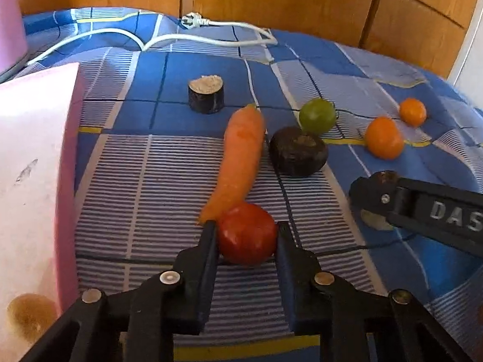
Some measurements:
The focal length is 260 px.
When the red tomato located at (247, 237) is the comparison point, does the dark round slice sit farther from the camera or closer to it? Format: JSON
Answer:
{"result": "farther"}
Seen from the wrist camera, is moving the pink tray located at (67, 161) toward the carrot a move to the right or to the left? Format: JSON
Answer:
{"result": "right"}
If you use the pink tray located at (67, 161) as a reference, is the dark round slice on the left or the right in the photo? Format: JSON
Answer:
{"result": "right"}
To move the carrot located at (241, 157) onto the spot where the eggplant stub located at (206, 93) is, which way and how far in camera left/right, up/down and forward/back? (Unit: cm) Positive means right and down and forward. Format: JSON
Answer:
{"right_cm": -3.0, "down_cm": -5.4, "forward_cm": 5.1}
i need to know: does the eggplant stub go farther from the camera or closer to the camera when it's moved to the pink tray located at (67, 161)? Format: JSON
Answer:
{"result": "closer"}
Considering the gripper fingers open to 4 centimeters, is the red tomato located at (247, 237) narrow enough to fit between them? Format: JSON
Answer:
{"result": true}
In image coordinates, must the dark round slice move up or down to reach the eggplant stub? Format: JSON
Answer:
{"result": "up"}
